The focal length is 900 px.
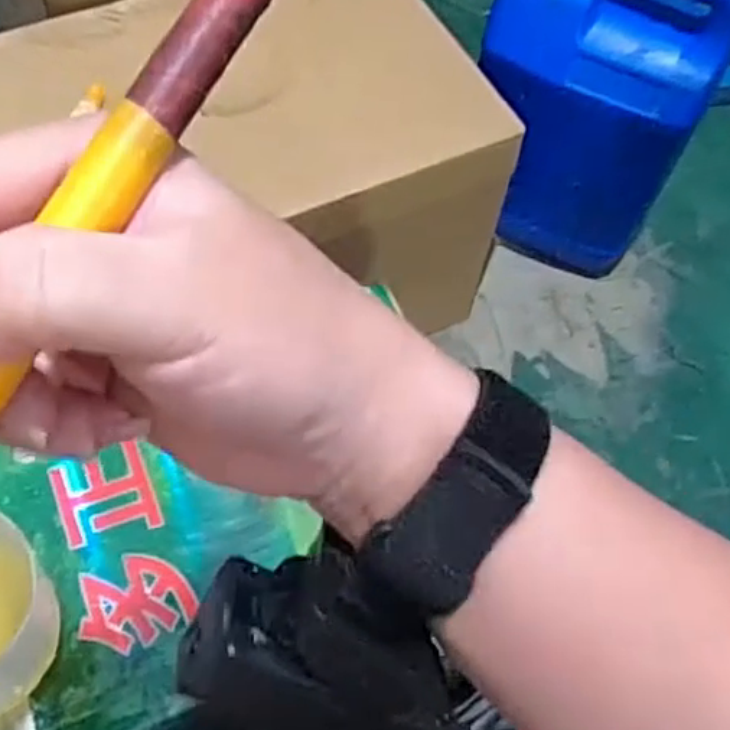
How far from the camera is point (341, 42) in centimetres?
68.9

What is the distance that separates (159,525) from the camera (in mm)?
488

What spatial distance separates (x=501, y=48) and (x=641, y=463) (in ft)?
1.305

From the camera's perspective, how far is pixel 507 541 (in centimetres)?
20.8

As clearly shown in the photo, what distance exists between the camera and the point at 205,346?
17.2 centimetres

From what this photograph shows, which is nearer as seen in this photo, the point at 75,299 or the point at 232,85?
the point at 75,299

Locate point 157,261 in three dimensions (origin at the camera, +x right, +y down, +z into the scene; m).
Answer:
(-0.038, -0.019, 0.165)

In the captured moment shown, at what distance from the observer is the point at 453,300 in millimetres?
798

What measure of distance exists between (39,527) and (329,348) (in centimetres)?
35.6

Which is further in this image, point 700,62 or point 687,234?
point 687,234

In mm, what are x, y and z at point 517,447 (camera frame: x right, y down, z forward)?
(35, 19, 208)

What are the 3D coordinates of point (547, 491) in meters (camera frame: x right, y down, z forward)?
(0.042, 0.029, 0.209)

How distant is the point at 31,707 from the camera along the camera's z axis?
43.4cm

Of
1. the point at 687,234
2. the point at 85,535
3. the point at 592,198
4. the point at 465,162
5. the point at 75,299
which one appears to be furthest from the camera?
the point at 687,234

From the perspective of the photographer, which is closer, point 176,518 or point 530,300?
point 176,518

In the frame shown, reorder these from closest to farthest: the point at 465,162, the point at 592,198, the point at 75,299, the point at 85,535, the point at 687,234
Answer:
1. the point at 75,299
2. the point at 85,535
3. the point at 465,162
4. the point at 592,198
5. the point at 687,234

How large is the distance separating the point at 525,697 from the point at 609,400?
659mm

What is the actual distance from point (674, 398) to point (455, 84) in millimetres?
379

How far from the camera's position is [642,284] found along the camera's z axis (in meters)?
0.890

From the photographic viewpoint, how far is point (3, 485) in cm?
49.4

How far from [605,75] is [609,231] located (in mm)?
164

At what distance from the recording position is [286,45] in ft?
2.250
